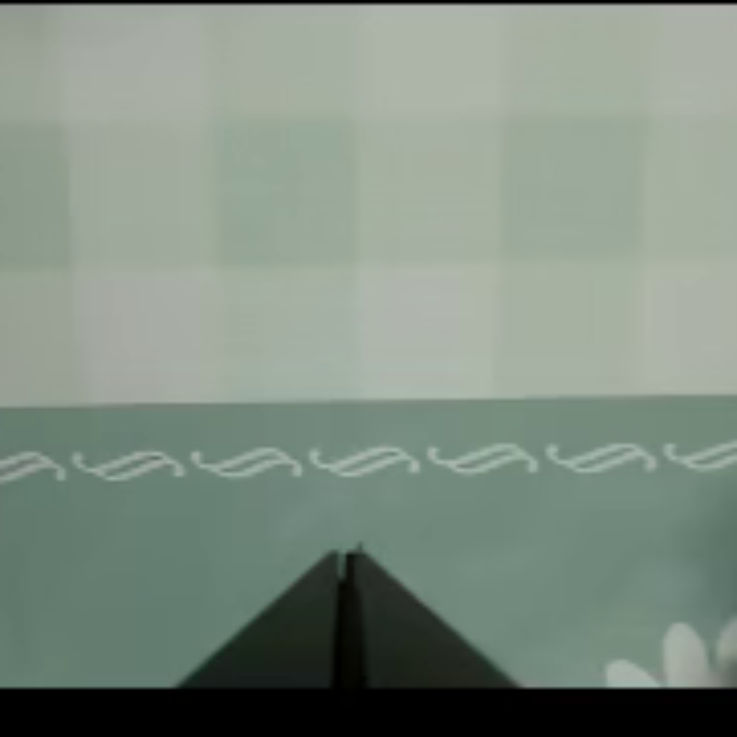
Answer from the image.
**please estimate depth for the spot at (250, 193)
Measure in centimeters. Round it.**
The depth of the spot at (250, 193) is 27 centimeters.

**From where this photo was taken, how far away is the spot at (189, 555)? Measure in centimeters. Round it.**
The spot at (189, 555) appears at a camera distance of 30 centimeters.

**How much distance separates the camera from the spot at (486, 327)? Measure in centimeters. Round it.**
The estimated depth of the spot at (486, 327) from the camera is 28 centimeters.

**What depth would a depth sensor at the camera report for the spot at (156, 563)? Measure in centimeters. Round it.**
The distance between the lens and the spot at (156, 563) is 30 centimeters.

**what depth is the spot at (87, 164) at
Measure in centimeters. Round it.**
The camera's distance to the spot at (87, 164) comes out to 27 centimeters.

**How far would I have to move to get from the spot at (87, 563) to the spot at (722, 454) in a straight line? Measure in centimeters. Round it.**
Going straight from the spot at (87, 563) to the spot at (722, 454) covers 20 centimeters.

